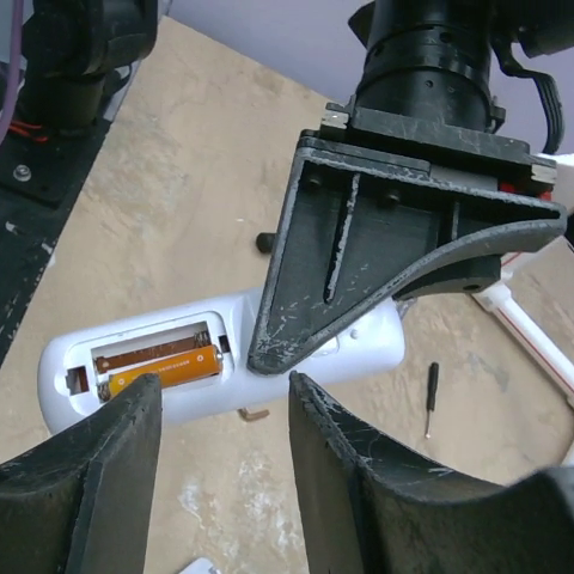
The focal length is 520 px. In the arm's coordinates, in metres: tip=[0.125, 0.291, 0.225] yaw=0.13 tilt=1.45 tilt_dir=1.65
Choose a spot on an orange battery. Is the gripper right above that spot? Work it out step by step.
Orange battery: pixel (191, 365)
Where the gripper would land: (83, 531)
Gap right in the image ≈ 0.002 m
Gap up in the image ≈ 0.024 m
Image right, in the arm's axes = (cos(yaw), sin(yaw)) = (cos(0.13), sin(0.13)) = (0.992, 0.130)
Image up, in the arm's axes = (-sin(yaw), cos(yaw)) = (-0.130, 0.992)
Move = gap right × image right + gap up × image up = 0.002 × (0.992, 0.130) + 0.024 × (-0.130, 0.992) = (-0.001, 0.024) m
Goal = tip + move = (0.125, 0.291) + (-0.001, 0.024) = (0.124, 0.315) m
Length of the move = √((-0.001)² + 0.024²) = 0.024 m
Lined up (within 0.02 m)? 0.024 ≥ 0.02, so no
